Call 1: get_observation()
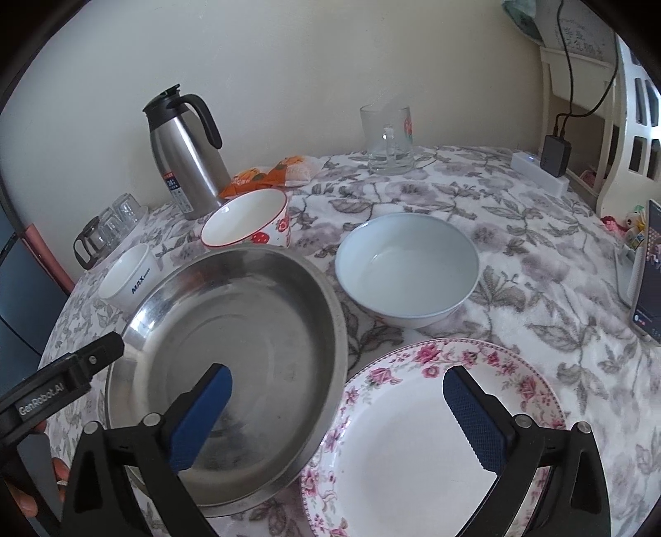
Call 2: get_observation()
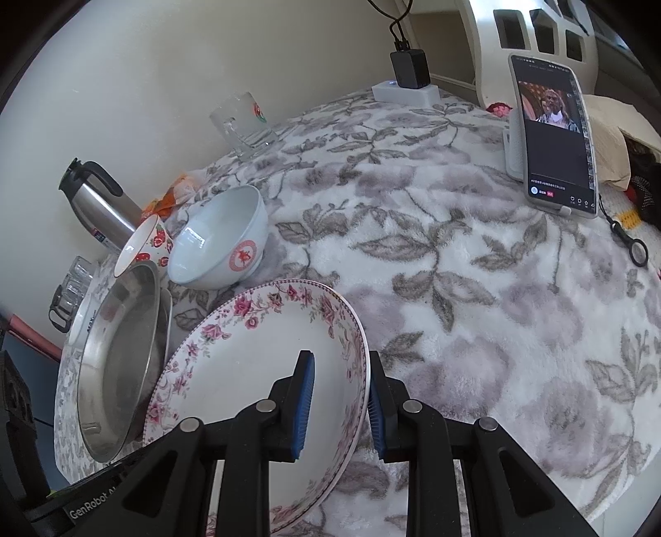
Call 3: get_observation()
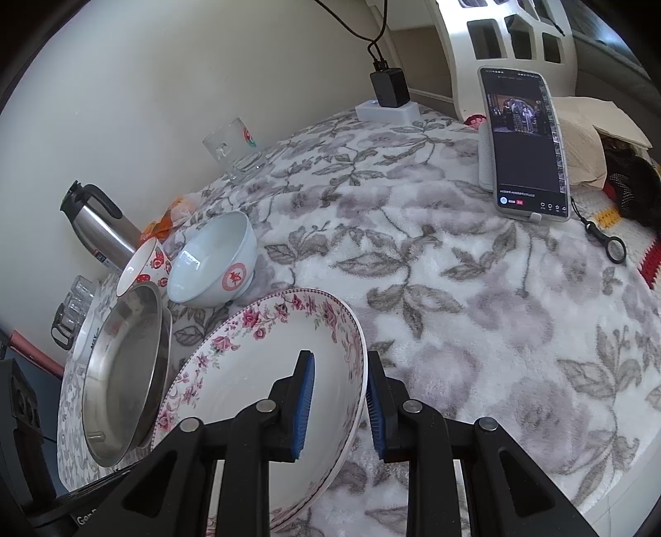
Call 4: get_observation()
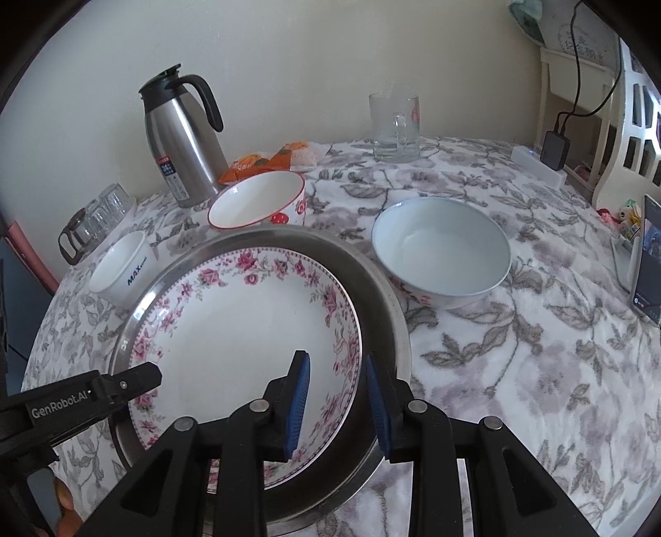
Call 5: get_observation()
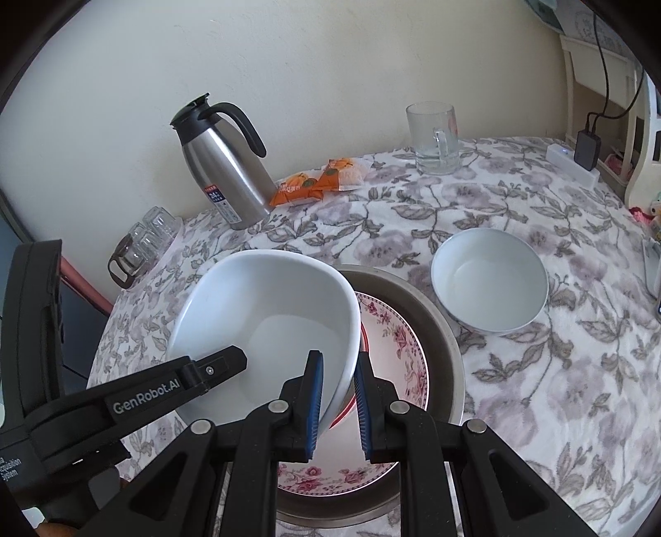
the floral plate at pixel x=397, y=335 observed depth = 203 millimetres
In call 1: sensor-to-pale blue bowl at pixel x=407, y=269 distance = 220 millimetres
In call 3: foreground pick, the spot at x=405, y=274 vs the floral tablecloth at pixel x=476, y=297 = The floral tablecloth at pixel x=476, y=297
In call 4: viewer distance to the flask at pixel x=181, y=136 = 316 millimetres
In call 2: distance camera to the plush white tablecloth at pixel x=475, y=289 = 148 millimetres
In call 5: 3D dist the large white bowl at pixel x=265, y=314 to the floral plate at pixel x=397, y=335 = 107 millimetres
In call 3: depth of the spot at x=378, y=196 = 251 millimetres
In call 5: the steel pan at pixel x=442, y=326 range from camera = 181 millimetres
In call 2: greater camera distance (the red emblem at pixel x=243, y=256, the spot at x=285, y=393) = The red emblem at pixel x=243, y=256
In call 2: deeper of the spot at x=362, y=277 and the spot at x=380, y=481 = The spot at x=362, y=277
